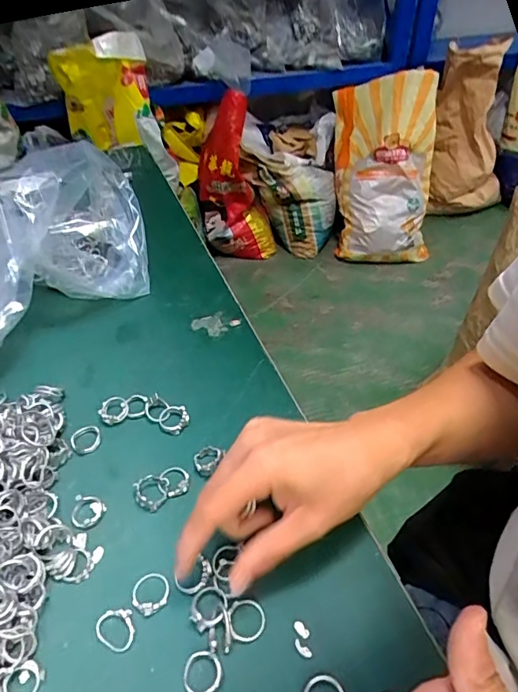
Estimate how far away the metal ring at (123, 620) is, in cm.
26.5
